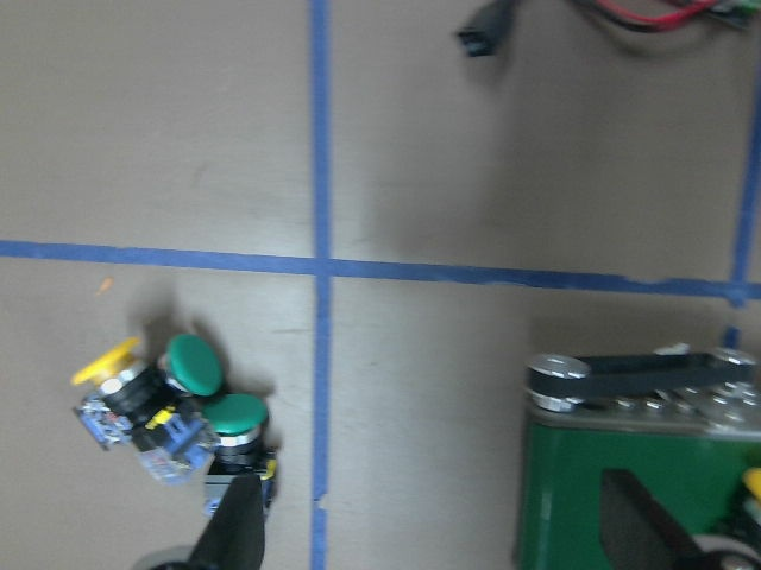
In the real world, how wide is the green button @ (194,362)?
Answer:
3.8 cm.
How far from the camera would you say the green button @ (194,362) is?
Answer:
31.2 cm.
